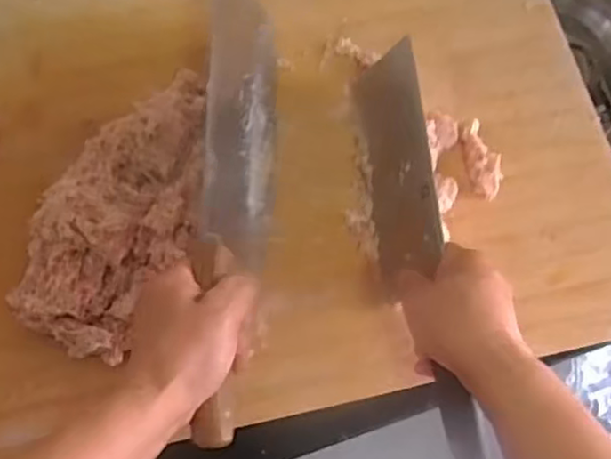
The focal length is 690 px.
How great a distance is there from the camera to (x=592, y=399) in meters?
0.574

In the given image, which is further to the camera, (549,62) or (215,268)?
(549,62)

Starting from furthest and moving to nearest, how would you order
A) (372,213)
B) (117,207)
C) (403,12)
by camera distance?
(403,12), (372,213), (117,207)

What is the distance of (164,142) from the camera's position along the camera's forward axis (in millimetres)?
501

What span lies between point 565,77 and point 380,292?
0.803 ft

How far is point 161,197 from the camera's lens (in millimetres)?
489

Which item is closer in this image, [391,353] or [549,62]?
[391,353]

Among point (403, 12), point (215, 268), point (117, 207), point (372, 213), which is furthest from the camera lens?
point (403, 12)

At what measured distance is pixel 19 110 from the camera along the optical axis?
1.772ft

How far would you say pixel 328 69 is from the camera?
569 mm

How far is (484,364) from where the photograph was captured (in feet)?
1.234

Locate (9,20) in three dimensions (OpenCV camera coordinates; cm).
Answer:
(-24.2, -17.0, 55.7)

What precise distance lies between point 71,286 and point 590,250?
0.386 m

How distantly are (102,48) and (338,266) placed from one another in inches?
10.41

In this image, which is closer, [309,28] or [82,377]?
[82,377]

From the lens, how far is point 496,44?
1.952ft

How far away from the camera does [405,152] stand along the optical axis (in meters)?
0.496

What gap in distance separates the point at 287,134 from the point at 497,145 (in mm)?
167

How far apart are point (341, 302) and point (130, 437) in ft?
0.708

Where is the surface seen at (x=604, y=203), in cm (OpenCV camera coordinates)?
(23.1, -2.0, 55.2)

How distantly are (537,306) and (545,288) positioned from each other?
0.59 inches

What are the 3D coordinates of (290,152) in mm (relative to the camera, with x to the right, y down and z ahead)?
(-13, -60, 547)

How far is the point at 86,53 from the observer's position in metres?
0.562
